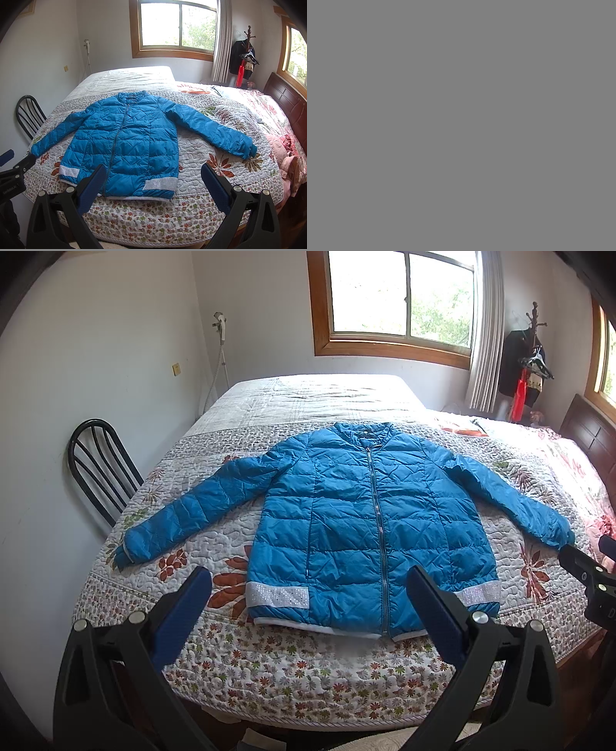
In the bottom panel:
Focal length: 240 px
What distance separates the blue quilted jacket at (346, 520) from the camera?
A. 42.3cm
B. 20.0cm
A.

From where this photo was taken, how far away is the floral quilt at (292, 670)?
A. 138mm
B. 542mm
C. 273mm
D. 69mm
C.

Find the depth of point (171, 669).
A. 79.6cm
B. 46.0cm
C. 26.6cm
C.

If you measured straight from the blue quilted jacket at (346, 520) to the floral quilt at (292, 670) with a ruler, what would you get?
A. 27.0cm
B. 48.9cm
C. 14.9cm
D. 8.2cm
A.

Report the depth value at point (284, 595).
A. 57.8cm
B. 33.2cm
B.

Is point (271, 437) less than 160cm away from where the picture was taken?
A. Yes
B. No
A.

